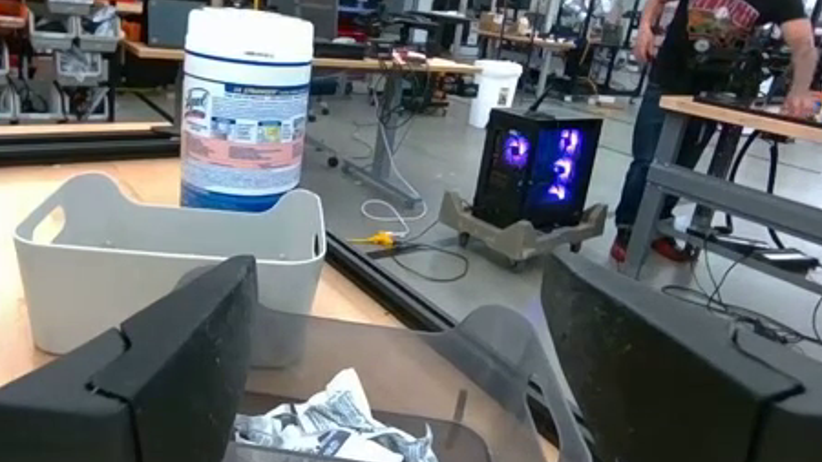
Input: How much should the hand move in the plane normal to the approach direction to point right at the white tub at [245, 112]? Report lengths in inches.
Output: Left 3.5 in, down 2.7 in
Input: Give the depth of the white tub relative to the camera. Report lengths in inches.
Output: ~19.3 in
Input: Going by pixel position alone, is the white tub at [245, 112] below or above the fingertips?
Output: Above
